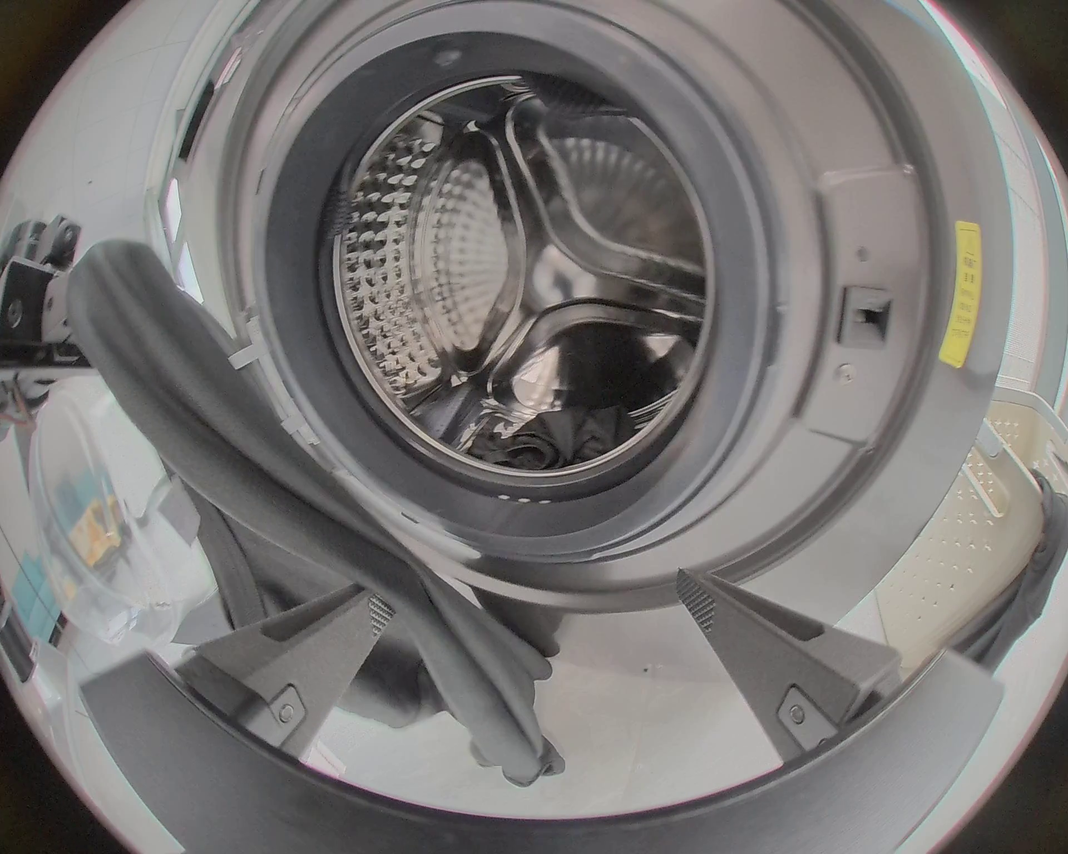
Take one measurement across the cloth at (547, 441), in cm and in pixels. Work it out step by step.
True size ≈ 18.4 cm
Opposite edges: (474, 456), (633, 424)
Size in the image = √((633 − 474)² + (456 − 424)²) = 162 px
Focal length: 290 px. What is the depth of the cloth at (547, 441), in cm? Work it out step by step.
Depth = focal length × true size ÷ size in the image = 290 × 18.4 ÷ 162 = 32.9 cm
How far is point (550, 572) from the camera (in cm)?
21.3
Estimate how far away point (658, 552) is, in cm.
15.9
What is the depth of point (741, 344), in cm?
8.6
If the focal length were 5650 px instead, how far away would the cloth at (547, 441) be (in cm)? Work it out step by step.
Depth = focal length × true size ÷ size in the image = 5650 × 18.4 ÷ 162 = 641.7 cm
